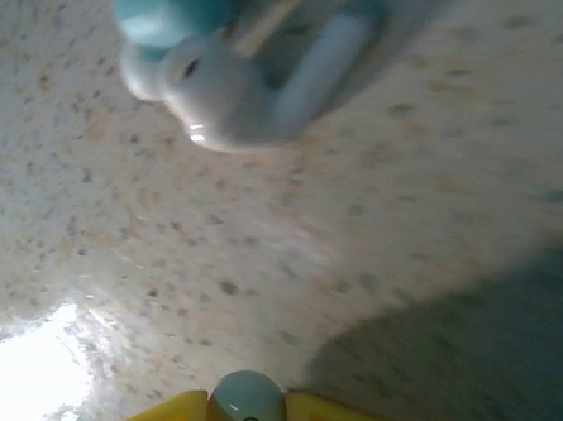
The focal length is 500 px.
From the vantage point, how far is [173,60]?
7.1cm

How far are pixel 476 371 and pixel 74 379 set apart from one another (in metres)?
0.115

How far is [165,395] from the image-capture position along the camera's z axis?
4.64 inches

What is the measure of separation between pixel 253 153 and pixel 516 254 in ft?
0.147

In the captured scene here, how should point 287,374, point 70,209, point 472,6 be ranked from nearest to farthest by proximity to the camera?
point 472,6, point 287,374, point 70,209

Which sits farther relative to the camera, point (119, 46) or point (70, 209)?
point (70, 209)

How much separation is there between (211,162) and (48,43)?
5.4 cm

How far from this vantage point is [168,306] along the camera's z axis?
0.360 feet

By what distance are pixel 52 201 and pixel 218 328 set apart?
0.192ft

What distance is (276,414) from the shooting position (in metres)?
0.084

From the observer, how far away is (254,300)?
0.315 feet

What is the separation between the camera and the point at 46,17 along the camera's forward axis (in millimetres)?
111

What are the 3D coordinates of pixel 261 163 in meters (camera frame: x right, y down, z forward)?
(-0.004, -0.008, 0.089)

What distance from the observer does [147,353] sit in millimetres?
118

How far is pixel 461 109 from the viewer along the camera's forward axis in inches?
2.74

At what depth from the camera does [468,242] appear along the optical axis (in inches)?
2.86

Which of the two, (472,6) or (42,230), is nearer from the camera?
(472,6)

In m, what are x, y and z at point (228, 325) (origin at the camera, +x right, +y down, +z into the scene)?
(-0.011, 0.024, 0.101)

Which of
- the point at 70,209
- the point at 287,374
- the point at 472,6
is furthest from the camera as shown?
the point at 70,209

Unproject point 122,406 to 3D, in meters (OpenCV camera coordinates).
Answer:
(-0.044, 0.054, 0.129)

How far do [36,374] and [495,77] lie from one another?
0.154m

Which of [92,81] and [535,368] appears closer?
[535,368]
